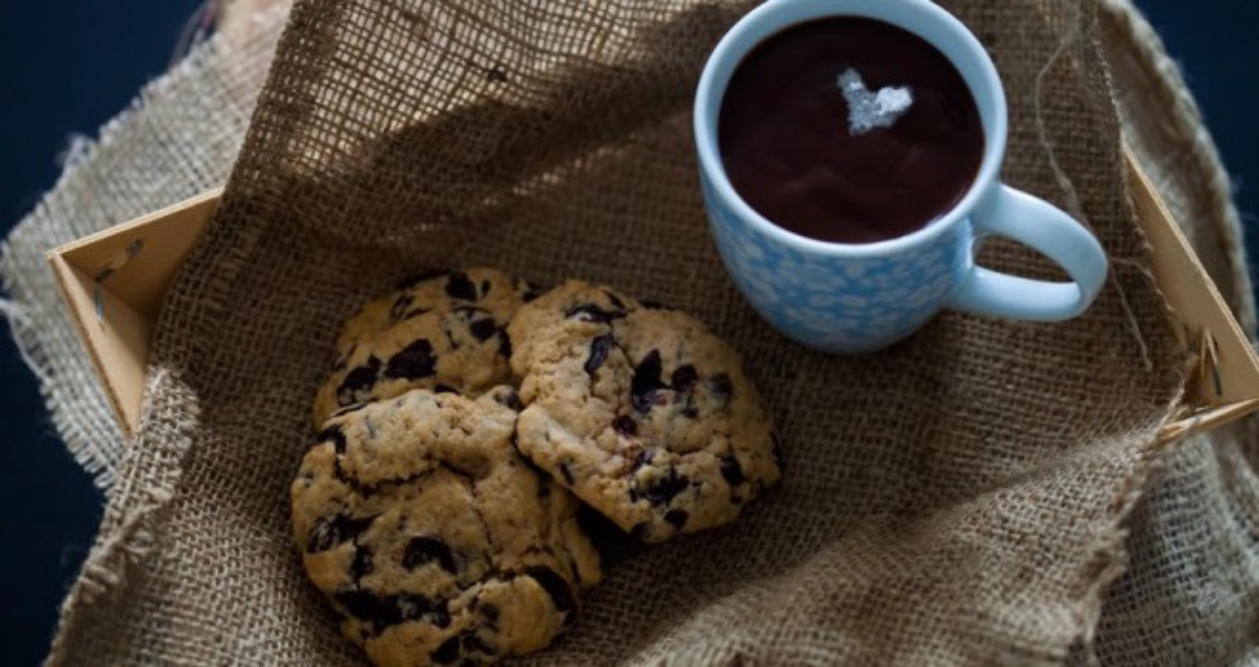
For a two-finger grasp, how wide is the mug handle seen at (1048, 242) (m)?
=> 0.036 metres
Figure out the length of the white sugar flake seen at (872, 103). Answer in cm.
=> 2.0 centimetres
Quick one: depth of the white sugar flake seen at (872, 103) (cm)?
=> 58.3 centimetres
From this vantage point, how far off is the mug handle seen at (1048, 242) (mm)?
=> 585 millimetres
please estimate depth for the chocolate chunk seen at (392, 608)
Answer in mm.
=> 618 millimetres
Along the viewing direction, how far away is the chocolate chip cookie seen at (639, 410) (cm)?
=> 62.9 centimetres
